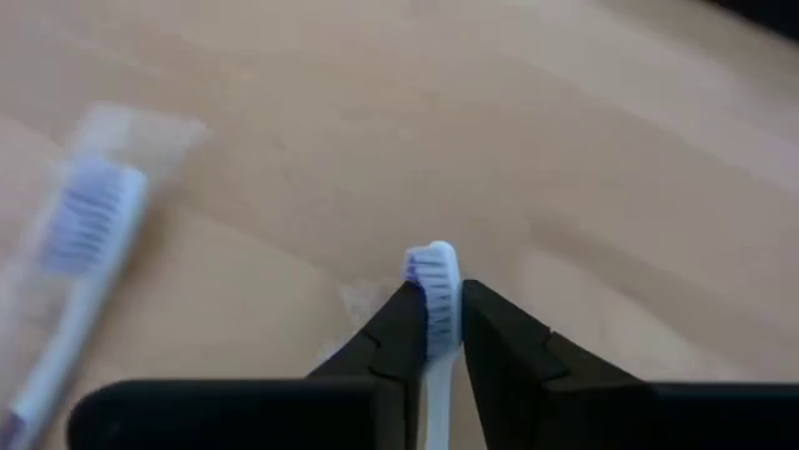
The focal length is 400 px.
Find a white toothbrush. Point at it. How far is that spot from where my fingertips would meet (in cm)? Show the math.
Where the fingertips would meet: at (441, 294), depth ≈ 10.9 cm
White toothbrush: at (433, 281), depth ≈ 10.3 cm
Forward = object depth - fingertip depth = 10.3 - 10.9 = -0.6 cm
Right of the fingertips ≈ -0.3 cm
Down from the fingertips ≈ -0.4 cm
Distance = sqrt(forward^2 + right^2 + down^2) = sqrt((-0.6)^2 + (-0.3)^2 + (-0.4)^2) = 0.8 cm
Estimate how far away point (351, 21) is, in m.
0.141
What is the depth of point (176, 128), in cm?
12.5
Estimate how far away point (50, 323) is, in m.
0.107
